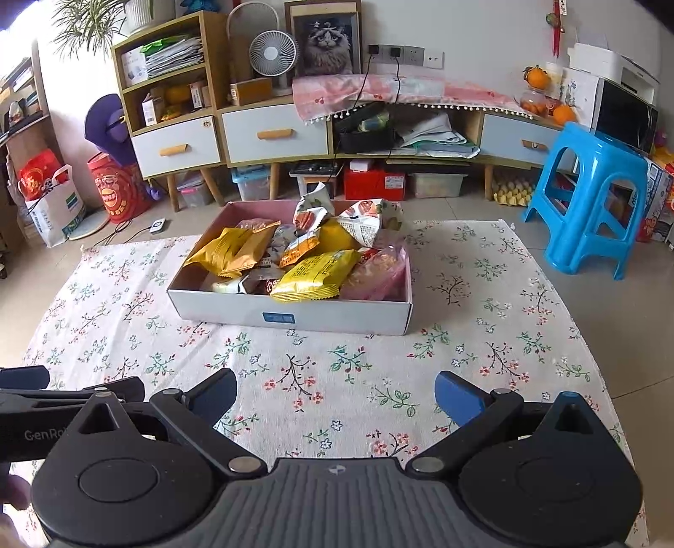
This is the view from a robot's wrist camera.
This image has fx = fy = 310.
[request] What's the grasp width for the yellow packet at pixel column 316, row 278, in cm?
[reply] About 6.9 centimeters
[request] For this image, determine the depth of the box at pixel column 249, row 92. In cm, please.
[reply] About 85.5 centimeters
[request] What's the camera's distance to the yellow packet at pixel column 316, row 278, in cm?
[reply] About 26.0 centimeters
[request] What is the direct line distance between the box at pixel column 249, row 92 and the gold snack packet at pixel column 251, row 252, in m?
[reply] About 0.870 meters
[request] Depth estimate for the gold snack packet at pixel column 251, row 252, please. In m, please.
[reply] About 0.312 meters
